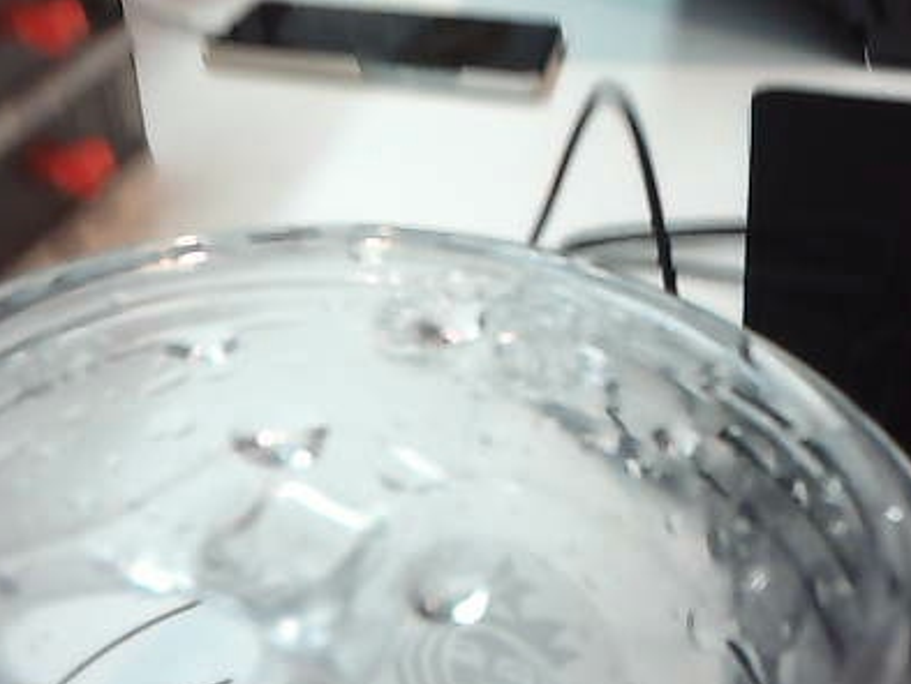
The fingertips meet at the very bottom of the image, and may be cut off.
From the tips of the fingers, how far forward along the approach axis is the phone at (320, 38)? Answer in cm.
42.1 cm
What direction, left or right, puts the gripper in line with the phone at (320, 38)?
left
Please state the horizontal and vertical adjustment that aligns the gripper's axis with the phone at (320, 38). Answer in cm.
left: 6.8 cm and down: 7.0 cm
